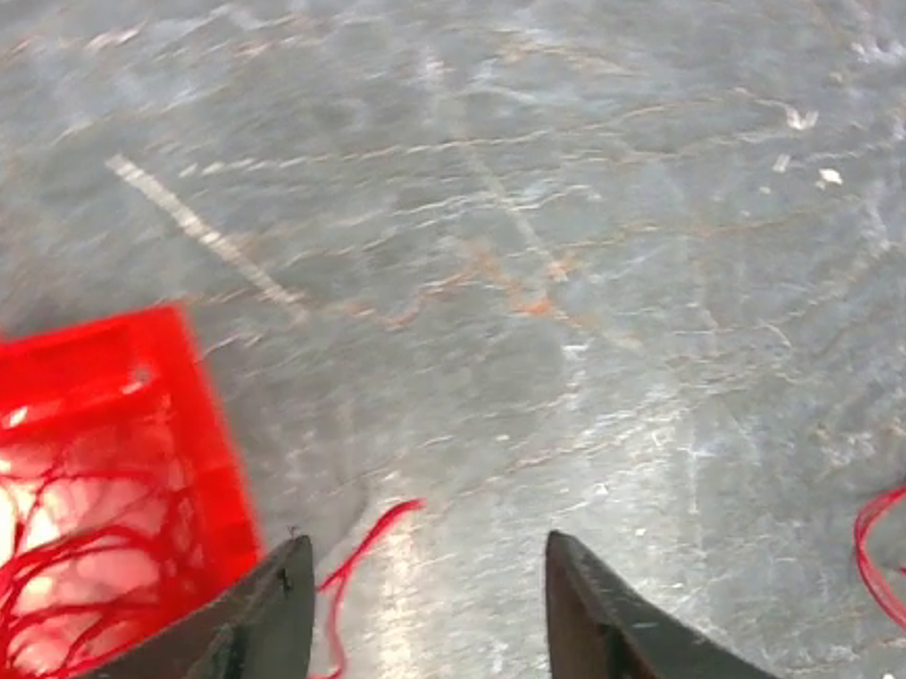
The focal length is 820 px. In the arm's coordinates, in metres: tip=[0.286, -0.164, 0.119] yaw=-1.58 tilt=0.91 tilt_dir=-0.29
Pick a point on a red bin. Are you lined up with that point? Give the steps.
Red bin: at (76, 398)
Going straight down, the gripper lands at: (316, 515)
Error right in the image ≈ -0.063 m
Error up in the image ≈ 0.032 m
Image right, in the arm's axes = (cos(yaw), sin(yaw)) = (cos(-1.58), sin(-1.58)) = (-0.009, -1.000)
Image up, in the arm's axes = (-sin(yaw), cos(yaw)) = (1.000, -0.009)
Move = error right × image right + error up × image up = -0.063 × (-0.009, -1.000) + 0.032 × (1.000, -0.009) = (0.033, 0.063) m
New position = tip + move = (0.286, -0.164) + (0.033, 0.063) = (0.319, -0.101) m
Length of the move = √(0.033² + 0.063²) = 0.071 m
Lined up (within 0.02 m)? 0.071 ≥ 0.02, so no
